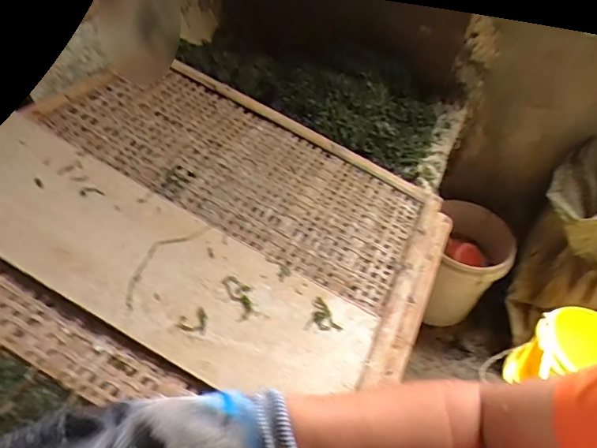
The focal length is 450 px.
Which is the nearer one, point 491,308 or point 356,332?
point 356,332

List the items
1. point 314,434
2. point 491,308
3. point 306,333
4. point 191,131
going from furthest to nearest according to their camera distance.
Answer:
point 491,308 → point 191,131 → point 306,333 → point 314,434

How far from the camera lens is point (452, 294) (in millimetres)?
1458

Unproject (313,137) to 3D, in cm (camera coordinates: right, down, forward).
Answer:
(3.2, -18.8, 98.2)

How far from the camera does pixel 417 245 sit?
2.924 feet

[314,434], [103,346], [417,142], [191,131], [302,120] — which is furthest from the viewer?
[417,142]

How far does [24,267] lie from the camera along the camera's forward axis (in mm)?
634

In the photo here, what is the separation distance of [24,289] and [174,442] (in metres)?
0.46

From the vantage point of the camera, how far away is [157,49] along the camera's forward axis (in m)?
1.05

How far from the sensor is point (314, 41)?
3.700 feet

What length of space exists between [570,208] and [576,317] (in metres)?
0.36

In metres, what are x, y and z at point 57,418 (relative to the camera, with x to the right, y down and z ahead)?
(-0.169, 0.136, 0.317)

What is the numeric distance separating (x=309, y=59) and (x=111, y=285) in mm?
740

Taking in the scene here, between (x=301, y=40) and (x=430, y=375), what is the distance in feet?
3.73

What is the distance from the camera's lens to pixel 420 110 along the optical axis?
1212 millimetres

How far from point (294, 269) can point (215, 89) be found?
0.48 metres

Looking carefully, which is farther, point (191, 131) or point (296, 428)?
point (191, 131)

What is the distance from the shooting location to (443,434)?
1.079 feet

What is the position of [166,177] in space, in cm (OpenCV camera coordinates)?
(-24.1, -8.6, 82.4)

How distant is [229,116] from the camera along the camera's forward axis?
37.54 inches

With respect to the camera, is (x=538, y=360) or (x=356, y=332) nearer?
(x=356, y=332)

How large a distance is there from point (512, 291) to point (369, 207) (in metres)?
0.89

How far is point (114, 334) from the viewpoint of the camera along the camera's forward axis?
0.62 meters
